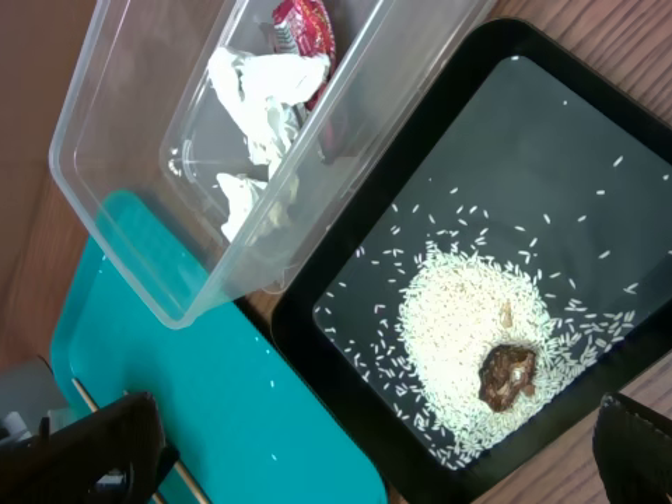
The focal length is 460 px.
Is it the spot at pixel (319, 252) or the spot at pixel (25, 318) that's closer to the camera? The spot at pixel (319, 252).
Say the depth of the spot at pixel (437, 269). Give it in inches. 12.2 inches.
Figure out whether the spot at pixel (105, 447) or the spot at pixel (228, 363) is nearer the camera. The spot at pixel (105, 447).
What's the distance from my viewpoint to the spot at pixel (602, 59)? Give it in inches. 9.4 inches.
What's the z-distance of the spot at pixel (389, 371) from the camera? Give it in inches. 13.6 inches.
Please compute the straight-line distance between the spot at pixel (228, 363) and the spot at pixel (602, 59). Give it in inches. 15.1 inches.
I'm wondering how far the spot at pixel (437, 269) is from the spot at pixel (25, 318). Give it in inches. 24.0 inches.
